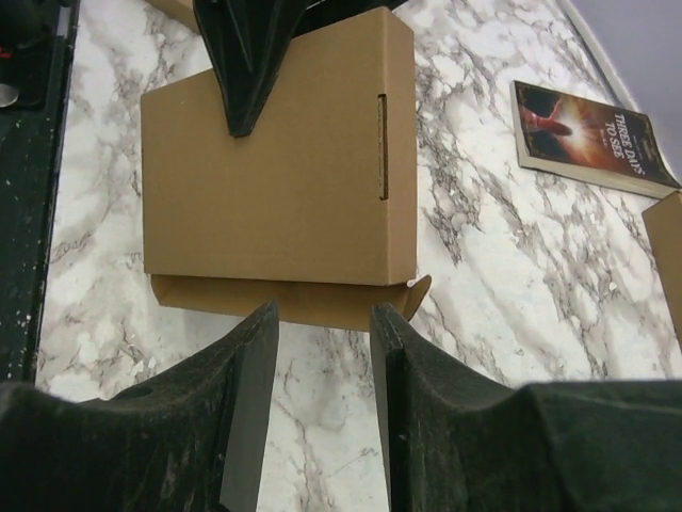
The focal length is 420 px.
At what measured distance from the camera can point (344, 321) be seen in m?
0.231

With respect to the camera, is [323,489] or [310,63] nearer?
[310,63]

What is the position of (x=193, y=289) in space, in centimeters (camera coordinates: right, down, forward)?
(-10.5, 2.2, 29.4)

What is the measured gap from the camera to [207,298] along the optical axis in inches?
11.23

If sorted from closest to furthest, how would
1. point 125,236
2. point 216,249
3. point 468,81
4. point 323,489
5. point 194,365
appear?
point 194,365
point 216,249
point 323,489
point 125,236
point 468,81

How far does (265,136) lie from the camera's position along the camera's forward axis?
9.38 inches

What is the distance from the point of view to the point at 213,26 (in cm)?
23.3

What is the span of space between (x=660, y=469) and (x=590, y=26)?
2.800 feet

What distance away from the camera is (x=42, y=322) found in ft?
1.104

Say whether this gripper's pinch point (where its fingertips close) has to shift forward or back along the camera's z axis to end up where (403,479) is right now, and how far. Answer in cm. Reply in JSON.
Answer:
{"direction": "back", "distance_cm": 6.9}

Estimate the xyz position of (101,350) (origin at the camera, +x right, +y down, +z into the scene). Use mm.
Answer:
(-195, 75, 336)

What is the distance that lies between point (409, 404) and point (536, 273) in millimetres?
423

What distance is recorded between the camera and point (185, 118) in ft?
0.904

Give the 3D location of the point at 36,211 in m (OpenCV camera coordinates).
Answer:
(-0.277, -0.042, 0.374)

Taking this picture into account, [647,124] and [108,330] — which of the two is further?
[647,124]

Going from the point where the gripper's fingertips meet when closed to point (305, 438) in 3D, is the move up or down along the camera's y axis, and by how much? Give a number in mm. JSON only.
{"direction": "down", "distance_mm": 127}

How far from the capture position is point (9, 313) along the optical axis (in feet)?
1.101

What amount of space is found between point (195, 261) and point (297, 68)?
0.136 metres

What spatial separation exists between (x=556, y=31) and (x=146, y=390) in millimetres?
789

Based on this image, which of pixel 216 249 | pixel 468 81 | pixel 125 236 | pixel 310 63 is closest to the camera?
pixel 310 63

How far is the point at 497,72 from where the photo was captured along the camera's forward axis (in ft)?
1.913

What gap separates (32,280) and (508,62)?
63.4cm

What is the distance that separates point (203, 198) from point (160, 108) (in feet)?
0.258

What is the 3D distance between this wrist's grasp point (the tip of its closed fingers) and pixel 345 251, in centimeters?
6.7

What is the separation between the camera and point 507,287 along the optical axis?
17.12 inches

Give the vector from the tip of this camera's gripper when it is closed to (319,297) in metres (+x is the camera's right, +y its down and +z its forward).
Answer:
(-0.007, 0.004, 0.091)

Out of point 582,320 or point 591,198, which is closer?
point 582,320
